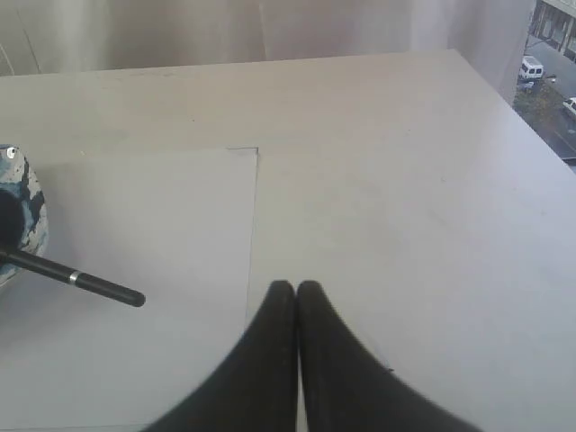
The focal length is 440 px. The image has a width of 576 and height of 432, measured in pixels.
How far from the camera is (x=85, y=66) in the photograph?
2.603 feet

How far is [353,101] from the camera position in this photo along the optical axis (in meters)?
0.575

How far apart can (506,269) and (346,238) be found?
121mm

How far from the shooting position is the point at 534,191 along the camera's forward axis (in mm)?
406

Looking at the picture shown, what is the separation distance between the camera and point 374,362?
0.260ft

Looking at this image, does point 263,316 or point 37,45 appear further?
point 37,45

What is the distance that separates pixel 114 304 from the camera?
1.065 feet

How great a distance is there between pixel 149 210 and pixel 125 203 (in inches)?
1.10

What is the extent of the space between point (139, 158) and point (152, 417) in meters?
0.296

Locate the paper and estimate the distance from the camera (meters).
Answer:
(153,217), 0.403 meters

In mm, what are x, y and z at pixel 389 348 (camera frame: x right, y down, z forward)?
(65, 97, 284)

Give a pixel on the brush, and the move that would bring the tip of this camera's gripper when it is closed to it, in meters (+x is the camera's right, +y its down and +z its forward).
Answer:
[89,282], offset (-0.122, 0.018, 0.153)

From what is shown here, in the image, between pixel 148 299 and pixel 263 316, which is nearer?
pixel 263 316

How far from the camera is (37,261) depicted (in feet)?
0.987

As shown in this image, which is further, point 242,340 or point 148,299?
point 148,299

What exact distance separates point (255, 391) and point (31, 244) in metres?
0.350

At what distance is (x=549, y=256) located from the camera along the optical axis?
340 millimetres

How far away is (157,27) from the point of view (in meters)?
0.750

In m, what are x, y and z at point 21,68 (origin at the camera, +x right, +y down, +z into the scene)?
(-0.482, -0.232, 0.810)
